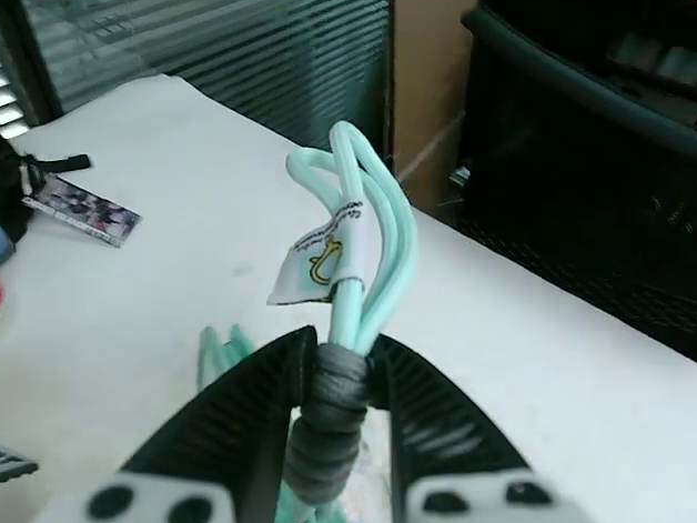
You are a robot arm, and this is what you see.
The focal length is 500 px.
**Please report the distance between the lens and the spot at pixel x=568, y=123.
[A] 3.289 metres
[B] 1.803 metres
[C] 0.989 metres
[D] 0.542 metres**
[D] 0.542 metres

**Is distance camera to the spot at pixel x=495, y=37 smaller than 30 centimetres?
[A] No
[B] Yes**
[A] No

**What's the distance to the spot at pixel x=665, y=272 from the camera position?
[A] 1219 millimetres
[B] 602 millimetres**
[B] 602 millimetres

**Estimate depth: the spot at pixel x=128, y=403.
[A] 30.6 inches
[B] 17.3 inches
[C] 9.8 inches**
[B] 17.3 inches

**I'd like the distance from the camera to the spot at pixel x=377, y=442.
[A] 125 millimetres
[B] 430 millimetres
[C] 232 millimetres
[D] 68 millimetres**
[B] 430 millimetres

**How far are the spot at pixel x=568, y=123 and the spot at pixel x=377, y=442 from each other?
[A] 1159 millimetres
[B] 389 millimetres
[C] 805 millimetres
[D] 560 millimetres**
[B] 389 millimetres

